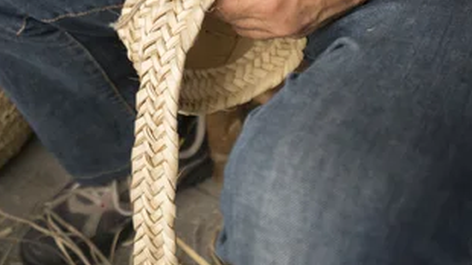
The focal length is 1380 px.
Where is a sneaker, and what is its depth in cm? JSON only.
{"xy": [105, 209], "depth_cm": 158.2}
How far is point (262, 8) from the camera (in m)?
1.171
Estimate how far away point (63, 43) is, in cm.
135.6
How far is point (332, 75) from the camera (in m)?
1.103
